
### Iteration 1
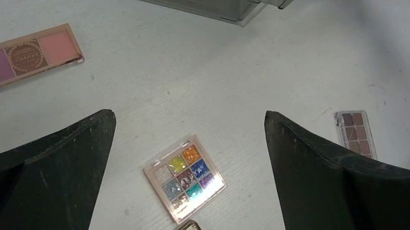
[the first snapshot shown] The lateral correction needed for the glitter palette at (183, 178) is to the left.

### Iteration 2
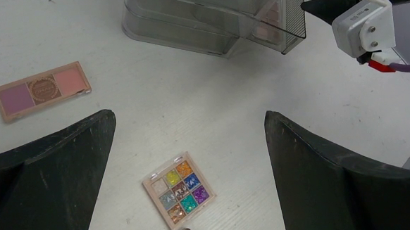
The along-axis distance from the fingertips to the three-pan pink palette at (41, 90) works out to 134 millimetres.
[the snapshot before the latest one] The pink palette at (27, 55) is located 231 millimetres from the end effector's fingertips.
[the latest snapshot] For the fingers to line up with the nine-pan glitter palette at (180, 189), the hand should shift 18 millimetres left.

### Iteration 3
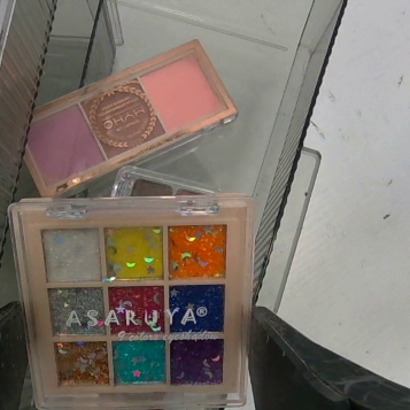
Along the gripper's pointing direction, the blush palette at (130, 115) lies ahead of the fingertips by 116 millimetres.
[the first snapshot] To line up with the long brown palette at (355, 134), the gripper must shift right.
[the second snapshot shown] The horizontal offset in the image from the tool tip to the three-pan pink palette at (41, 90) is 195 millimetres left.
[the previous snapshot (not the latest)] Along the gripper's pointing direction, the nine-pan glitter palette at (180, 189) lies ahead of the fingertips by 39 millimetres.
